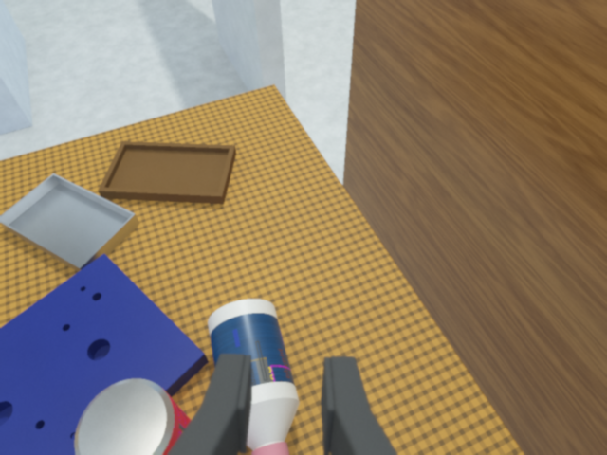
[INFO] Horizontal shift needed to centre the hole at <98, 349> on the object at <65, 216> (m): 0.195
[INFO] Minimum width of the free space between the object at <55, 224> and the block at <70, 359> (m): 0.005
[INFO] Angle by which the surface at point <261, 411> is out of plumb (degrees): 53
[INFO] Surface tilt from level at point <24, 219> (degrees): 1
